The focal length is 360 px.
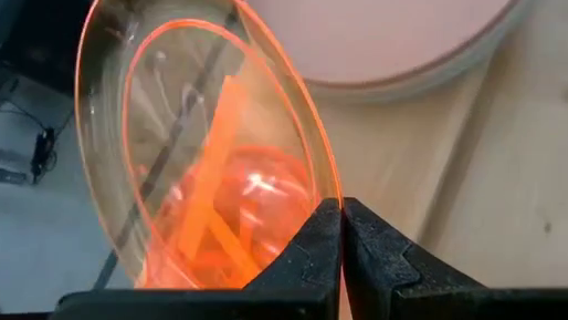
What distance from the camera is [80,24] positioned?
6.632 feet

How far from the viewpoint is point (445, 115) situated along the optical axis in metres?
0.21

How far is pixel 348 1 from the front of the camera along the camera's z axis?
9.34 inches

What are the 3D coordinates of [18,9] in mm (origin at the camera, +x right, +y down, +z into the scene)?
(-1290, -734, 1828)

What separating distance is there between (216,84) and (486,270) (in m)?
0.19

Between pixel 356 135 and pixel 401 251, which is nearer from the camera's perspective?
pixel 401 251

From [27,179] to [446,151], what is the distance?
2561 mm

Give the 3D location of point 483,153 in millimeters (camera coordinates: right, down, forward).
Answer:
(136, -5, 234)

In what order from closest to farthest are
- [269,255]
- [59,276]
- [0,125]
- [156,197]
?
[269,255] < [156,197] < [59,276] < [0,125]

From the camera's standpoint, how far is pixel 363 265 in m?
0.08

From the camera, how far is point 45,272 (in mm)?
1871

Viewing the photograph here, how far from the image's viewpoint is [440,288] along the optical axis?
5.5cm

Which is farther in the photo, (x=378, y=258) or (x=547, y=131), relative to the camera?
(x=547, y=131)

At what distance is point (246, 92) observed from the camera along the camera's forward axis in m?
0.15

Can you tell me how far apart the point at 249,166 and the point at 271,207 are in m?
0.02

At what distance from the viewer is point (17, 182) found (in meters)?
2.25

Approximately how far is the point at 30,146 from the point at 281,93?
2.59 meters

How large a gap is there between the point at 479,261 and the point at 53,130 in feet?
8.27

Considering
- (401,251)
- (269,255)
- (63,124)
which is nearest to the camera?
(401,251)

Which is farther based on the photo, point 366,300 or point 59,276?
point 59,276

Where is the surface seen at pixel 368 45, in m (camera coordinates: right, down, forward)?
(0.051, -0.069, 0.211)

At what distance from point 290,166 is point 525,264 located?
166 mm

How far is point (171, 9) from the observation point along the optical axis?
0.496 ft
